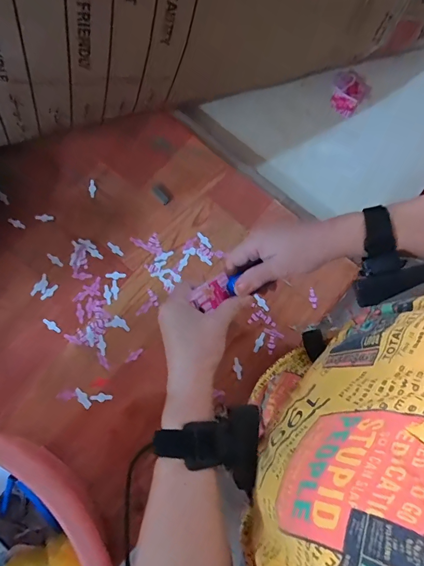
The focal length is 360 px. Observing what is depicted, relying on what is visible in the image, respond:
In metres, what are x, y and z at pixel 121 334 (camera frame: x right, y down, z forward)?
(-0.137, 0.078, 0.544)

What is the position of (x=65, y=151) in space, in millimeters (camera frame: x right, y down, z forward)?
(-254, -227, 623)

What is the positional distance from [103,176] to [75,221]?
3.55 inches

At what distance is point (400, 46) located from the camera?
0.623 meters

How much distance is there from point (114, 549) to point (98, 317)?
0.303 metres

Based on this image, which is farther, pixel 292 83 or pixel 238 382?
pixel 292 83

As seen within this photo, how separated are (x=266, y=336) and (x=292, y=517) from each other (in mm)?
339

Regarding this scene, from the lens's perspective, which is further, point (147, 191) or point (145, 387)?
point (147, 191)

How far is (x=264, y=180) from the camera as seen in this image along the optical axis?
603 mm

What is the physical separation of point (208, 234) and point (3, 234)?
0.334 m

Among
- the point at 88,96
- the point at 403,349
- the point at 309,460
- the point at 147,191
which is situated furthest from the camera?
the point at 147,191

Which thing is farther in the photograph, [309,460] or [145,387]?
[145,387]

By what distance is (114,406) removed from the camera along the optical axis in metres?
0.521

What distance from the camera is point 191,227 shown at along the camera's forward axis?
581mm

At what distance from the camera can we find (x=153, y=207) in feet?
1.930

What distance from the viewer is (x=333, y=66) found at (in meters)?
0.634

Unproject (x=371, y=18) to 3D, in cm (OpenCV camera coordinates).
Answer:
(24.3, -40.2, 54.9)

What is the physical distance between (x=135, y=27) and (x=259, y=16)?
0.575 ft

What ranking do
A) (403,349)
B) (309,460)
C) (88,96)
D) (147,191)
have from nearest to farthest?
(309,460) < (403,349) < (88,96) < (147,191)

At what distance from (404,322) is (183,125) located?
0.491m

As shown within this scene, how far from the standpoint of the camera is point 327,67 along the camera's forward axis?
0.634 metres

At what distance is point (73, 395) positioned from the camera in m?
0.523

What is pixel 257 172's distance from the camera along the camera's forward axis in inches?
23.89
